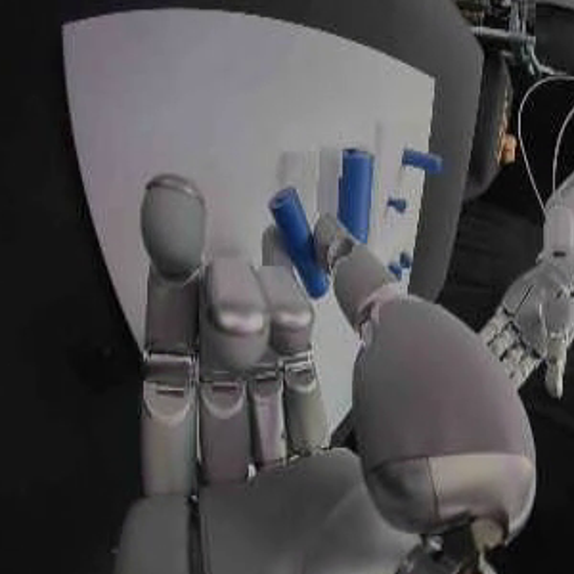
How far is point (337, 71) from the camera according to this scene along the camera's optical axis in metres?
0.165

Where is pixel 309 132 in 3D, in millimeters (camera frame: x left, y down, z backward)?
(-13, -85, -167)

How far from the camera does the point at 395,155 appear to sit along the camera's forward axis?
0.248 metres

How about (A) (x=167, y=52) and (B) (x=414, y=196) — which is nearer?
(A) (x=167, y=52)

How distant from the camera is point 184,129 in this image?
11.5 cm

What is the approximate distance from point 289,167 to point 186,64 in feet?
0.273

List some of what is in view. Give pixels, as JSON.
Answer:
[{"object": "small blue pin", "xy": [293, 242]}]

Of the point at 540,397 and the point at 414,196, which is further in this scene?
the point at 540,397

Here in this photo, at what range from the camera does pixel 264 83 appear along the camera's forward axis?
5.27 inches

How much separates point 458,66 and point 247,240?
46.7cm

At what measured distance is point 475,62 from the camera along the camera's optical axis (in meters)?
0.396

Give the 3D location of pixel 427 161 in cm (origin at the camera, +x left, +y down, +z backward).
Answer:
(-14.3, -10.8, -23.1)

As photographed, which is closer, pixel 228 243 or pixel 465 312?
pixel 228 243

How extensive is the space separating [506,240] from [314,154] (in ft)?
7.957

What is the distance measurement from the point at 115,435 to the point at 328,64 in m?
0.238

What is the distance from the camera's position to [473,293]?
1.247 metres

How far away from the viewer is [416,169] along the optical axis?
0.992 ft

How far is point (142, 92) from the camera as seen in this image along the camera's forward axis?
95 millimetres
